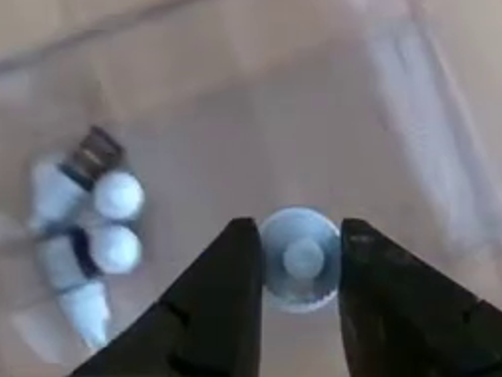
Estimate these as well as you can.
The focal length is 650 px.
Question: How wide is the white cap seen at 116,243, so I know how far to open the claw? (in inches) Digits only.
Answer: 0.8

